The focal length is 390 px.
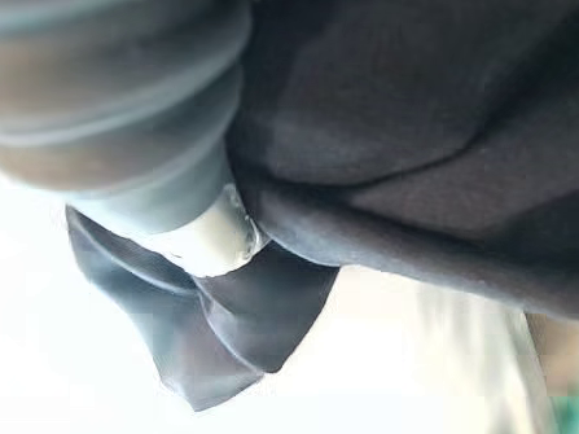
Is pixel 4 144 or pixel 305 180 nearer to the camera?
pixel 4 144

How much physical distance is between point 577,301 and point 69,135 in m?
0.087

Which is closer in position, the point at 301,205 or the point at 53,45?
the point at 53,45

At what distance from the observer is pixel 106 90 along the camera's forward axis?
0.051 m

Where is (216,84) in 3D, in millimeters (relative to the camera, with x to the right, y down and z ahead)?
(-11, -20, 62)

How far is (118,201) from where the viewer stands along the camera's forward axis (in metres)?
0.070

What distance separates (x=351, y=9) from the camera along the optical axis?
0.218ft

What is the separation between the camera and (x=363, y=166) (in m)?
0.072

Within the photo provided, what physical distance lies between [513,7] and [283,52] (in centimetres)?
3.9

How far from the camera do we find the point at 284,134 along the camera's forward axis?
73 mm

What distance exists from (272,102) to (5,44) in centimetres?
3.9

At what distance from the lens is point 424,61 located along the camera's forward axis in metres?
0.066

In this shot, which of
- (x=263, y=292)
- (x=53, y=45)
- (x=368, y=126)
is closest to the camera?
(x=53, y=45)

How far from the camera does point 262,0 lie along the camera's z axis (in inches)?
2.72

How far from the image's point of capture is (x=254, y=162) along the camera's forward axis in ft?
0.260

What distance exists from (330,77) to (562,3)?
1.60 inches

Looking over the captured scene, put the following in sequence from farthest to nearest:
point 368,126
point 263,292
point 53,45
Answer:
point 263,292
point 368,126
point 53,45

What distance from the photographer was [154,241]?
0.084 m

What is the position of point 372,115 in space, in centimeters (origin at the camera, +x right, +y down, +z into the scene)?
(1.4, -1.7, 6.7)

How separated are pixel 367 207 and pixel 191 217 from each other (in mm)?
35

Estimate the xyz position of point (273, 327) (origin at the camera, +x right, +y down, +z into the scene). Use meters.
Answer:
(-0.005, 0.033, 0.118)

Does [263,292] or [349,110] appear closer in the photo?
[349,110]
